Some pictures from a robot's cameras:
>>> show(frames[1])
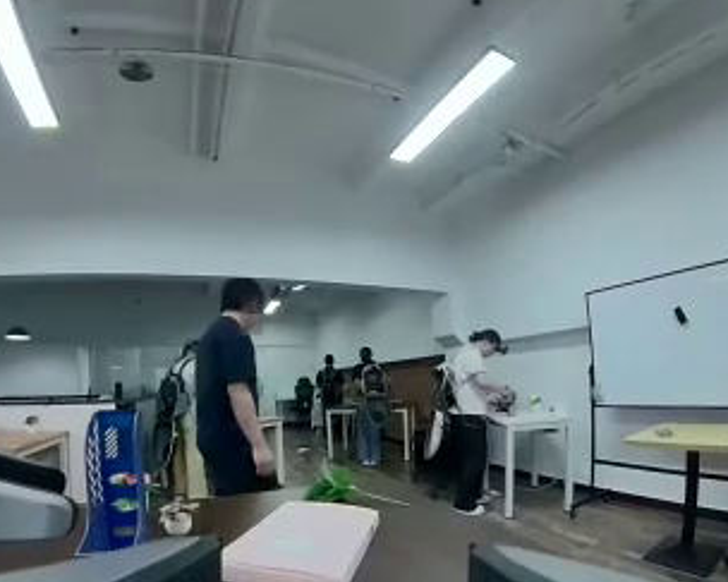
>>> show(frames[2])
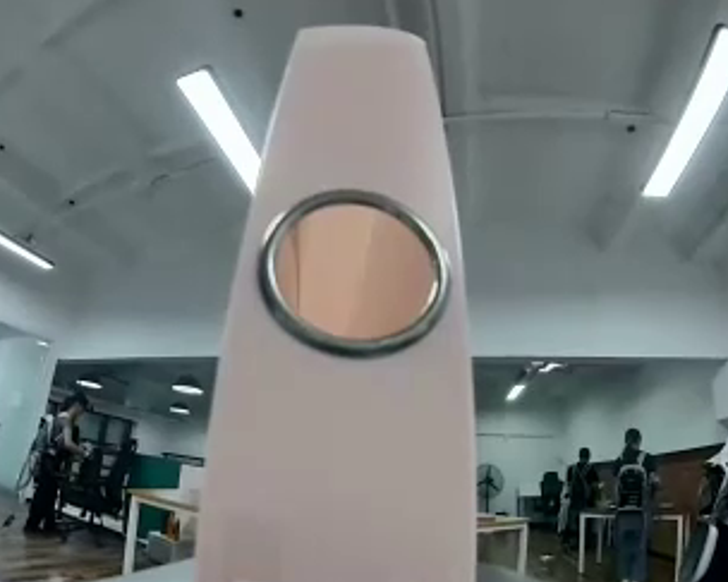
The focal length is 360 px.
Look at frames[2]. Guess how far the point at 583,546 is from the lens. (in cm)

307cm.

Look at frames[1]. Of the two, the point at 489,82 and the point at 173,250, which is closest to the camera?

The point at 489,82.

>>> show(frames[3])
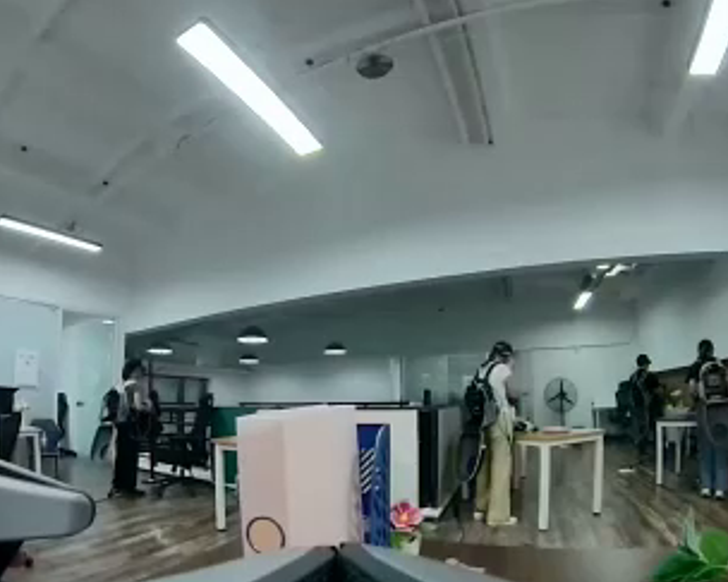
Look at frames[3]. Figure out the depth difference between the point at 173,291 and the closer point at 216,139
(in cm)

120cm.

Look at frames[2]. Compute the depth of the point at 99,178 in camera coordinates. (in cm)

344cm.

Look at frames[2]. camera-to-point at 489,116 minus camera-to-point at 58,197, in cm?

-169cm.

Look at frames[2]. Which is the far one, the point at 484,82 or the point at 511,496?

The point at 511,496.

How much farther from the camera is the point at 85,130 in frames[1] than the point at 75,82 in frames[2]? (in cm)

42cm.

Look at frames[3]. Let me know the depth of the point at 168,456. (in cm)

378cm.

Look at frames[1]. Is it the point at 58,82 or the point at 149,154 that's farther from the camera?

The point at 149,154.

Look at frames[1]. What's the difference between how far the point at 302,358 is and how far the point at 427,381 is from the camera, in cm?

106cm.

